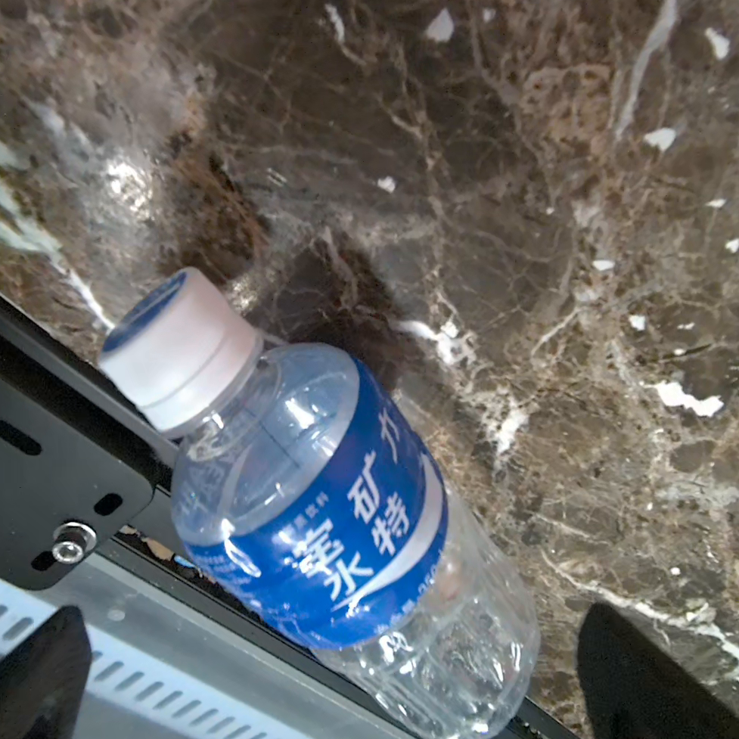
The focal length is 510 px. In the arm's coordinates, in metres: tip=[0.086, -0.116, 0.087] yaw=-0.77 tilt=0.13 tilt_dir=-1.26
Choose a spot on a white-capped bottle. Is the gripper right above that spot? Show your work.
White-capped bottle: pixel (320, 518)
Going straight down, the gripper lands at: (313, 546)
Gap right in the image ~ 0.002 m
Gap up in the image ~ 0.005 m
Image right, in the arm's axes = (cos(yaw), sin(yaw)) = (cos(-0.77), sin(-0.77)) = (0.718, -0.696)
Image up, in the arm's axes = (-sin(yaw), cos(yaw)) = (0.696, 0.718)
Move = gap right * image right + gap up * image up = 0.002 * (0.718, -0.696) + 0.005 * (0.696, 0.718) = (0.005, 0.002) m
New position = tip + move = (0.086, -0.116) + (0.005, 0.002) = (0.091, -0.114) m
Length of the move = sqrt(0.005**2 + 0.002**2) = 0.005 m
Lined up (within 0.02 m)? 0.005 < 0.02, so yes
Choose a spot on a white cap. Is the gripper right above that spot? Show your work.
White cap: pixel (184, 345)
Going straight down, the gripper lands at: (313, 546)
Gap right in the image ~ -0.025 m
Gap up in the image ~ 0.037 m
Image right, in the arm's axes = (cos(yaw), sin(yaw)) = (cos(-0.77), sin(-0.77)) = (0.718, -0.696)
Image up, in the arm's axes = (-sin(yaw), cos(yaw)) = (0.696, 0.718)
Move = gap right * image right + gap up * image up = -0.025 * (0.718, -0.696) + 0.037 * (0.696, 0.718) = (0.008, 0.044) m
New position = tip + move = (0.086, -0.116) + (0.008, 0.044) = (0.094, -0.072) m
Length of the move = sqrt(0.008**2 + 0.044**2) = 0.045 m
Lined up (within 0.02 m)? 0.045 >= 0.02, so no
